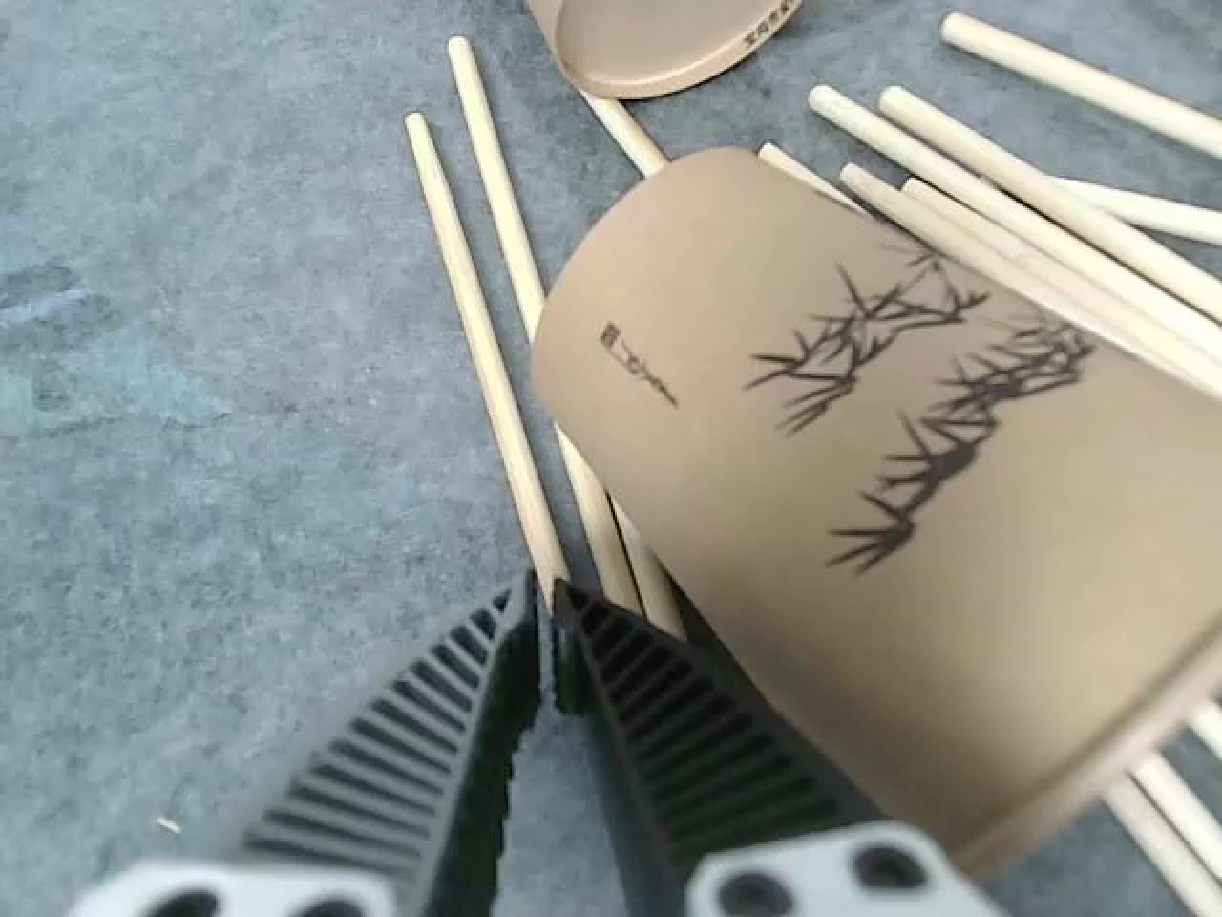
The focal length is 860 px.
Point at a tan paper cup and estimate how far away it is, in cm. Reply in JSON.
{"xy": [936, 507], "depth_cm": 9.0}
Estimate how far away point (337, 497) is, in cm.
16.8
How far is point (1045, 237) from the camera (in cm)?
16.7
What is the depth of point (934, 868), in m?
0.070
